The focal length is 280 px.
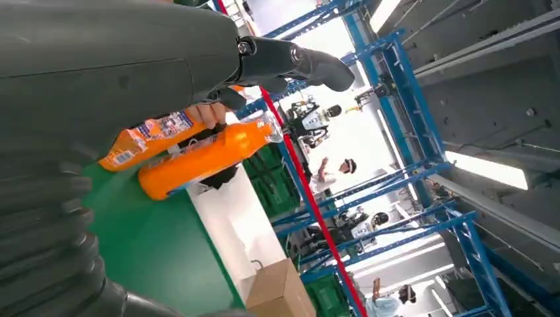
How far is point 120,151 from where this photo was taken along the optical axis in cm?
47.1
